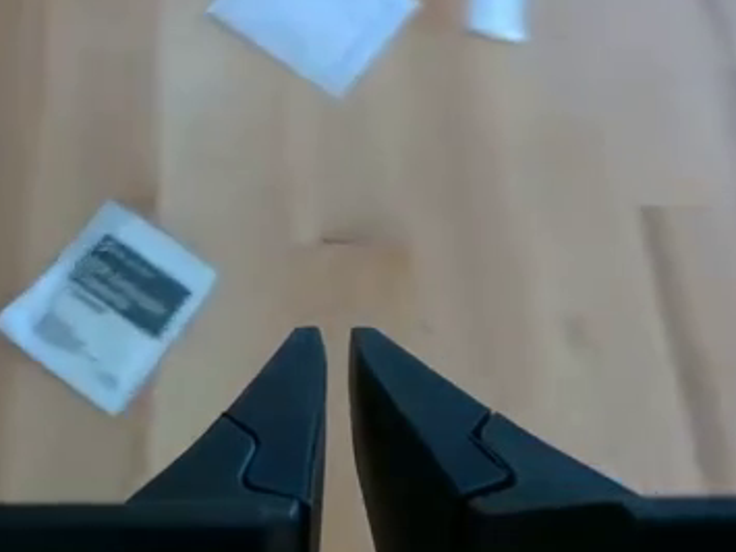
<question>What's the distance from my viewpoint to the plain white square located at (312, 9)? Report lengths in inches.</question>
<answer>About 10.4 in.</answer>
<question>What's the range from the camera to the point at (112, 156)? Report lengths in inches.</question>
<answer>About 9.1 in.</answer>
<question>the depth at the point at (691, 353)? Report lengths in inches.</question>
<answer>I'd estimate 9.8 in.</answer>
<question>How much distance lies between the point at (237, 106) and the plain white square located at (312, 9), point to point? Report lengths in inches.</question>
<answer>It comes to 2.2 in.</answer>
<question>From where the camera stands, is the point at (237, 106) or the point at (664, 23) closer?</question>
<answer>The point at (237, 106) is nearer the lens.</answer>
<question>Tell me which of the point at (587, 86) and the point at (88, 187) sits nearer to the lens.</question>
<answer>Closer: the point at (88, 187)</answer>
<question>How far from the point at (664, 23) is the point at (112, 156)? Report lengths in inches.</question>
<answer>My estimate is 9.2 in.</answer>
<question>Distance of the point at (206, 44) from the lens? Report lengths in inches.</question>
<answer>Around 9.9 in.</answer>
